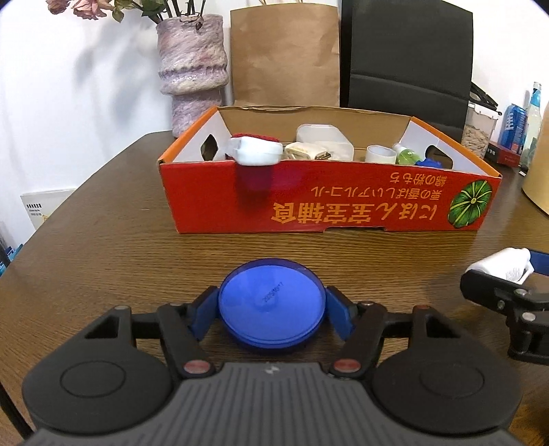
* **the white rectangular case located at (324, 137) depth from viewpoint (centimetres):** 33.5
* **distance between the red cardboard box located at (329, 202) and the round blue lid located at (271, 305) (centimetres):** 10.3
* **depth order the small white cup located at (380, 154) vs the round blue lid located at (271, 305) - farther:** small white cup
